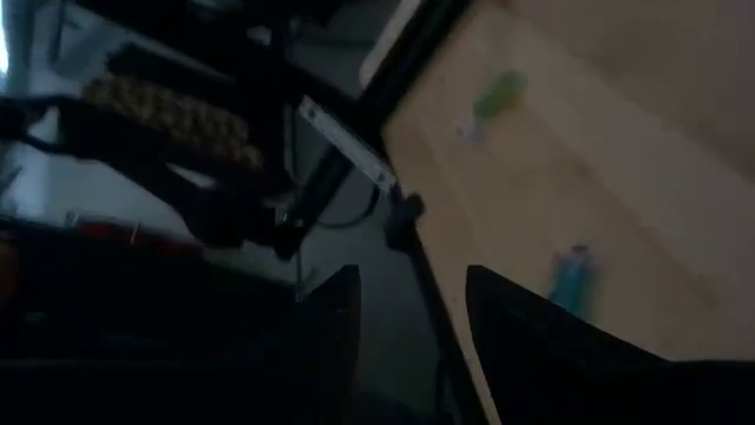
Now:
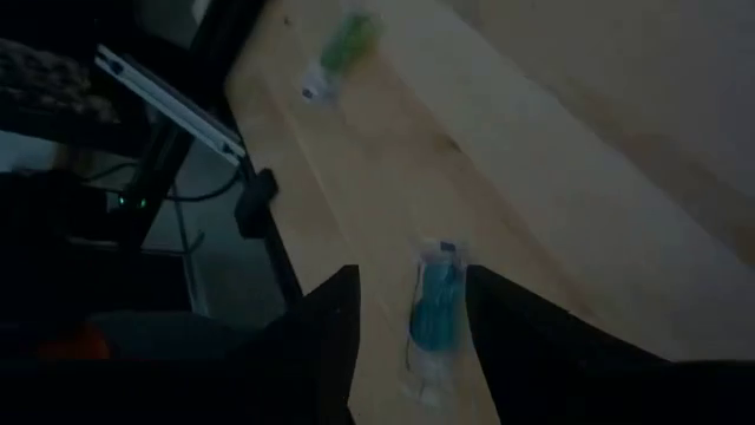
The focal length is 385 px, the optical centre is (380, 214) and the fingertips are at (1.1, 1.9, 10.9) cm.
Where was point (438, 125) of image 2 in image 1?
[574, 156]
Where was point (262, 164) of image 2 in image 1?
[410, 191]
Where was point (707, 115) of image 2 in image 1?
out of view
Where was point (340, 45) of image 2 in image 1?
[488, 98]
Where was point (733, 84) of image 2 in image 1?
out of view
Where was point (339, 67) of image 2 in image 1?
[488, 115]
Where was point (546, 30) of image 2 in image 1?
[675, 80]
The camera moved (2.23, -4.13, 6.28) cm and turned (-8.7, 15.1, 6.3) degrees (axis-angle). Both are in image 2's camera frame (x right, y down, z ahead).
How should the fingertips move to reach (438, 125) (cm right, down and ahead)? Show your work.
Match in image 1: (574, 156)
Lens distortion: small
With the camera's turn undone = (574, 156) rotated by (8.7, -15.1, -6.3) degrees = (454, 87)
Disparity in y = 87 - 125 = -38 px
Pixels from centre = 87 - 214 = -127 px
Depth = (focal length * move down - pixels from centre * move ahead) / disparity = (385 * (-4.13) - (-127) * 6.28) / (-38) = (-1590.05 - (-797.56)) / (-38) = -792.49 / (-38) = 20.9 cm
Right of the camera = (x - centre x) * depth / focal length = (438 - 380) * 20.9 / 385 = 3.1 cm
Down from the camera = (y - centre y) * depth / focal length = (125 - 214) * 20.9 / 385 = -4.8 cm
Offset = (right, down, depth) - fingertips = (3.1, -4.8, 20.9) - (1.1, 1.9, 10.9) = (2.0, -6.7, 10.0) cm
Between the fingers? no
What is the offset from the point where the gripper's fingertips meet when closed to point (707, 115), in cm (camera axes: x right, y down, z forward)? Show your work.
Match in image 1: out of view, so can't triangulate
Estimated depth ~ 13.0 cm
Right of the camera ~ 11.2 cm
Down from the camera ~ -3.4 cm
Offset = (right, down, depth) - fingertips = (11.2, -3.4, 13.0) - (1.1, 1.9, 10.9) = (10.1, -5.3, 2.1) cm
Between the fingers? no
